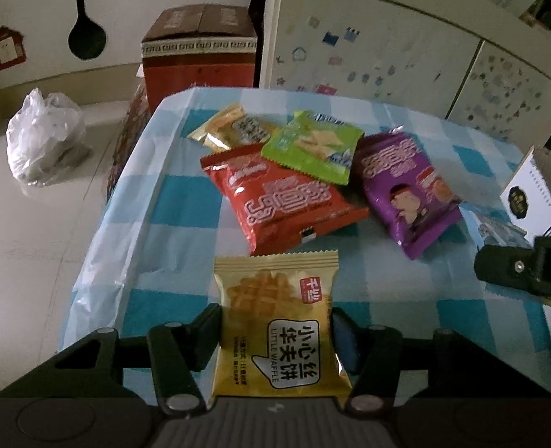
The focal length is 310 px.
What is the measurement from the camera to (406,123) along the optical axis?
358 mm

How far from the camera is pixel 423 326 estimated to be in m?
0.192

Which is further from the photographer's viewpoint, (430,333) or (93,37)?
(93,37)

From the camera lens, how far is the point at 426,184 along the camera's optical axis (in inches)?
9.56

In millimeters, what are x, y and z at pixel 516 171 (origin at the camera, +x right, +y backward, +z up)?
(270, -269, 63)

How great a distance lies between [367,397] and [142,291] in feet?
0.564

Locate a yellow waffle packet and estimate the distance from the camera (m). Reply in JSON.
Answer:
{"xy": [279, 321], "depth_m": 0.128}

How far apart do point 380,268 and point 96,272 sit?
0.686 feet

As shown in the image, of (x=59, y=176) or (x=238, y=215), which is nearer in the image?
(x=238, y=215)

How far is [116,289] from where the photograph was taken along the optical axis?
0.189 metres

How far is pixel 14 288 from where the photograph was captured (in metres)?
0.439

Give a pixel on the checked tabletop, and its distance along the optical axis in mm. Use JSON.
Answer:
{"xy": [185, 204], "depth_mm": 241}

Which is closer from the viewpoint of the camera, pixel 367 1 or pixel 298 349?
pixel 298 349

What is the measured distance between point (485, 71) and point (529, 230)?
0.235 meters

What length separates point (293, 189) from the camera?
22.2cm

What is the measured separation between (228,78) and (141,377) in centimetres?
51.3

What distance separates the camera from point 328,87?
1.201 feet

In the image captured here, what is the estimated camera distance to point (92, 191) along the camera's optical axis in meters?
0.593

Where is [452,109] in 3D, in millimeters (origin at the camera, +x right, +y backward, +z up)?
(256, -379, 170)
